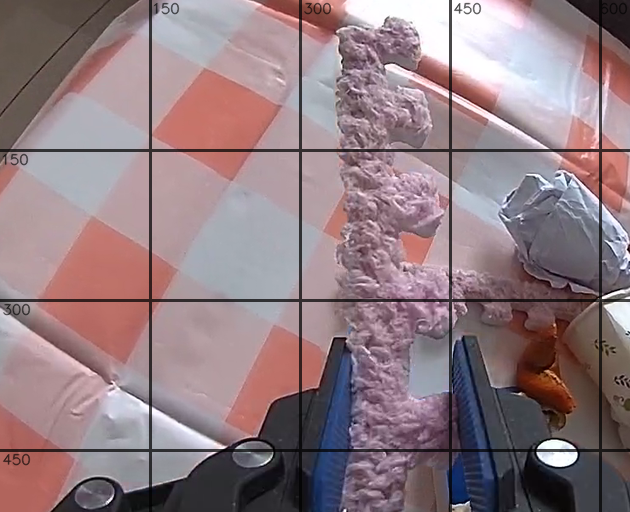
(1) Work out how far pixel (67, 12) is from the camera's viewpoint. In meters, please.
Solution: 0.612m
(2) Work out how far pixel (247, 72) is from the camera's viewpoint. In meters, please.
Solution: 0.304m
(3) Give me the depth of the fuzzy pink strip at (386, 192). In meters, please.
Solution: 0.132m
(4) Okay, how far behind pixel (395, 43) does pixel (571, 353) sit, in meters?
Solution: 0.141m
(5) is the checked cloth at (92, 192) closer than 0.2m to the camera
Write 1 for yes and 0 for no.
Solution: 0
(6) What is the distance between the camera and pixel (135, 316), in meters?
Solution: 0.251m
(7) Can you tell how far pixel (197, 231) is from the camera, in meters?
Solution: 0.269m
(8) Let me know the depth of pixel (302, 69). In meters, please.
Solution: 0.309m
